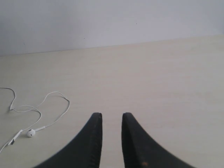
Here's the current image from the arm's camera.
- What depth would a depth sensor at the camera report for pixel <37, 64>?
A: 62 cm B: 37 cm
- A
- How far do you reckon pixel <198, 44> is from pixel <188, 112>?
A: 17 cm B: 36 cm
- B
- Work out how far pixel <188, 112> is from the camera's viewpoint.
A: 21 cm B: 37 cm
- B
